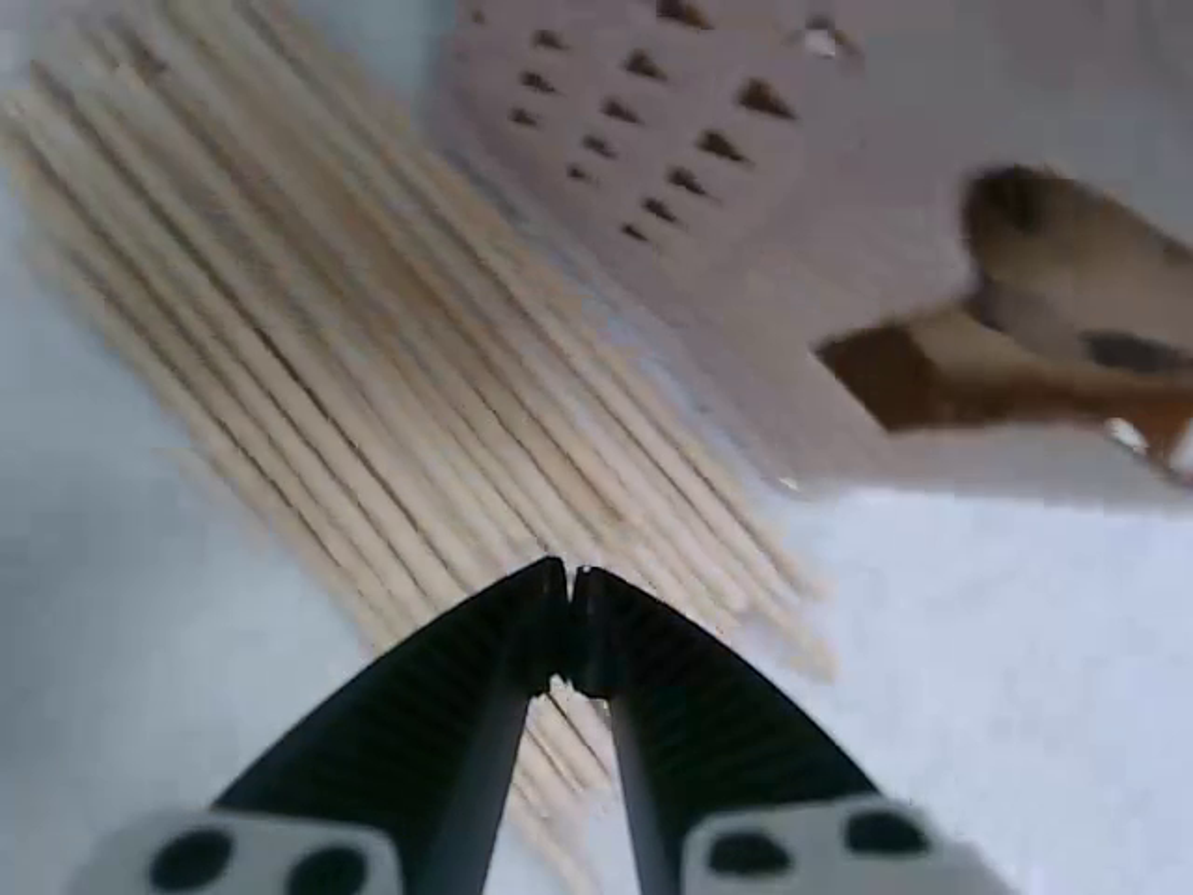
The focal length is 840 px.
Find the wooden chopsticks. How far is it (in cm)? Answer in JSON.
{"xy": [356, 317], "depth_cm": 18.8}
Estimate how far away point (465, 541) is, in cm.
19.2
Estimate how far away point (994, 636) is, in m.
0.229
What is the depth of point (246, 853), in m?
0.072
